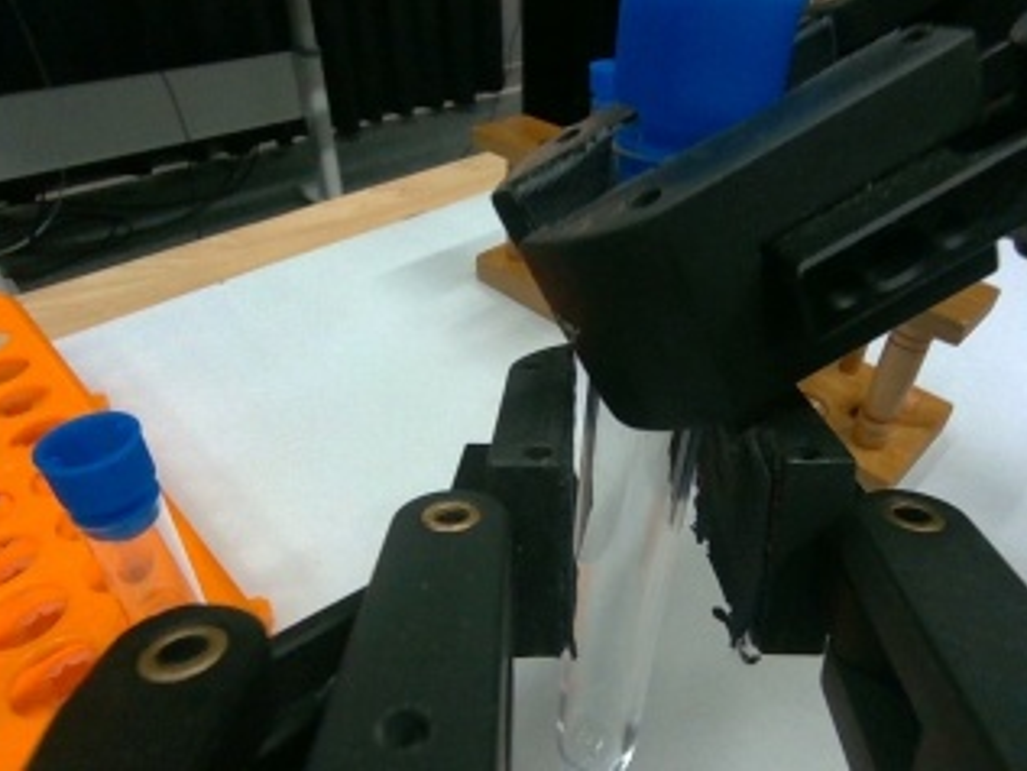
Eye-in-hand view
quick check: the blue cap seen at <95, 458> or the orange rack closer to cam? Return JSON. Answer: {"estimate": "blue cap"}
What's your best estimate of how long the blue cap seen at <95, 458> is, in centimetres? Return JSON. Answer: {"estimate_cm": 2.2}
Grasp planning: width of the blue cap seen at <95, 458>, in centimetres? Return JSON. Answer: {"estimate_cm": 1.6}
